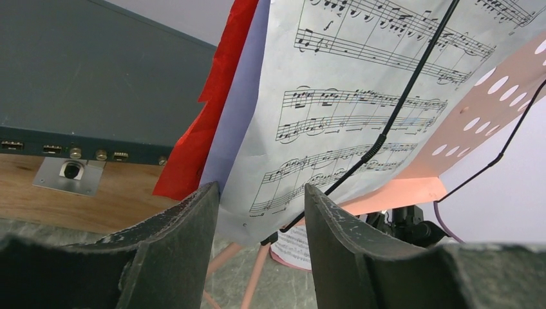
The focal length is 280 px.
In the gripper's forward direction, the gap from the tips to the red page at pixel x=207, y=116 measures 0.011 metres.
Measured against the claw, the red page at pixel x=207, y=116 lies left.
